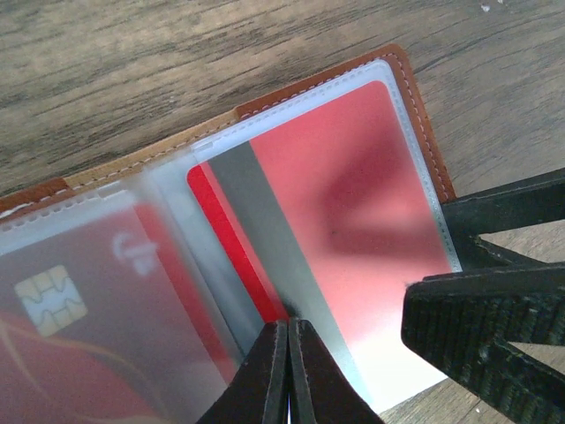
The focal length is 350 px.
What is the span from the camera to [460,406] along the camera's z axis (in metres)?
0.129

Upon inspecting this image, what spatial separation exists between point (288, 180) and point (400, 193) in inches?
1.26

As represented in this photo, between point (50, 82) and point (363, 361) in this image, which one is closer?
point (50, 82)

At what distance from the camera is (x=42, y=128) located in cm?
7.8

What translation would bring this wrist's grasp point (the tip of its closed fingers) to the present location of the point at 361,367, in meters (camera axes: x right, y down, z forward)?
(0.021, 0.010, 0.005)

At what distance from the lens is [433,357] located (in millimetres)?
69

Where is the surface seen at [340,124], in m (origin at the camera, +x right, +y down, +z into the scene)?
(0.014, -0.023, 0.088)

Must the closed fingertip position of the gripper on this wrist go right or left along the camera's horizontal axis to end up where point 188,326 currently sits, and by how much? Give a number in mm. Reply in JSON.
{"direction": "left", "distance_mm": 23}

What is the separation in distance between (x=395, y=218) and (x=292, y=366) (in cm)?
4.8

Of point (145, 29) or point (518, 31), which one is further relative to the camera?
point (518, 31)

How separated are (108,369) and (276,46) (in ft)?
0.292

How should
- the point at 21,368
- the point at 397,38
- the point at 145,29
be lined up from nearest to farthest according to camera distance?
1. the point at 21,368
2. the point at 145,29
3. the point at 397,38

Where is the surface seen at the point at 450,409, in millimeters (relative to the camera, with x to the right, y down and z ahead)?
(61, 72, 128)

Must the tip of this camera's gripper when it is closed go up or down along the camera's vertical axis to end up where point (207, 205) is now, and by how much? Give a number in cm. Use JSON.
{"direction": "up", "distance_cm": 3.7}

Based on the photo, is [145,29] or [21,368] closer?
[21,368]

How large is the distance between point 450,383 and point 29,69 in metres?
0.160

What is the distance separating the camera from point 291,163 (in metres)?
0.086

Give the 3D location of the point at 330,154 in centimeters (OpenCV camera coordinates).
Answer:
(1.1, -1.6, 8.9)

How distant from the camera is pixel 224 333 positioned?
8.7 cm

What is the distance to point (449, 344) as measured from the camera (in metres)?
0.066

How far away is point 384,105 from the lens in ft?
0.301

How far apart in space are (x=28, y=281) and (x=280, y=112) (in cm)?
6.4

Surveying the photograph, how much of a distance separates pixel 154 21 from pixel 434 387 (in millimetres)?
146

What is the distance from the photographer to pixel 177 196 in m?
0.082

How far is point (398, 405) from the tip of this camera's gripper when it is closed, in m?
0.055

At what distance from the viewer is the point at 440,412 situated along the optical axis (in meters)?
0.126

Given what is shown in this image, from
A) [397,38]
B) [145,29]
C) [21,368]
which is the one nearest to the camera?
[21,368]
